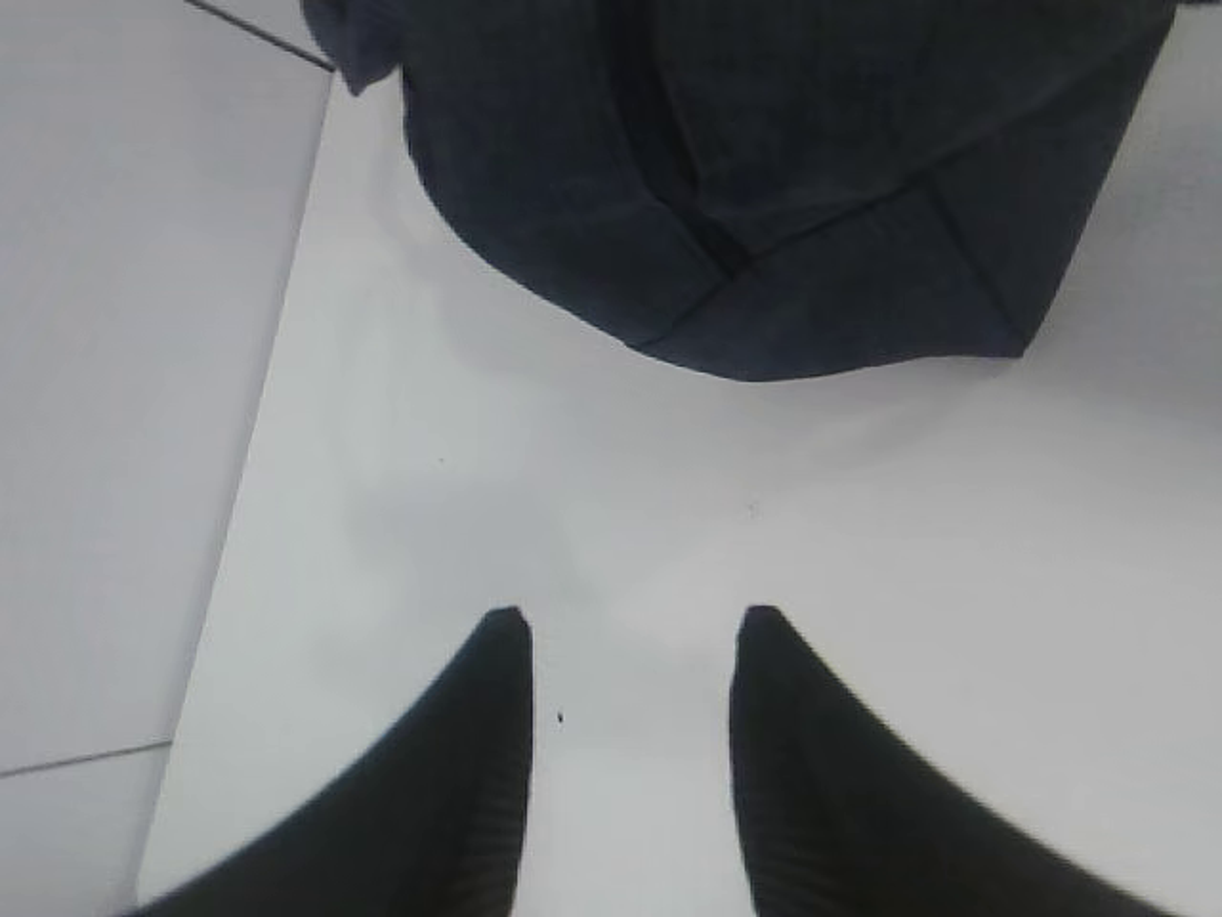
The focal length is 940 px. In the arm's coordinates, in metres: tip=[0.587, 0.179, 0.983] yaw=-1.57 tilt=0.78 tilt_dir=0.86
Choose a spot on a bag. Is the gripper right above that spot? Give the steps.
Bag: pixel (764, 172)
Where the gripper would land: (1027, 598)
Error right in the picture ≈ -0.005 m
Error up in the picture ≈ 0.082 m
Picture right, in the arm's axes = (cos(yaw), sin(yaw)) = (cos(-1.57), sin(-1.57)) = (0.001, -1.000)
Picture up, in the arm's axes = (-sin(yaw), cos(yaw)) = (1.000, 0.001)
Move = error right · picture right + error up · picture up = -0.005 · (0.001, -1.000) + 0.082 · (1.000, 0.001) = (0.082, 0.005) m
Target = tip + move = (0.587, 0.179) + (0.082, 0.005) = (0.669, 0.184) m
Distance to move = √(0.082² + 0.005²) = 0.082 m
Lined up (within 0.02 m)? 0.082 ≥ 0.02, so no
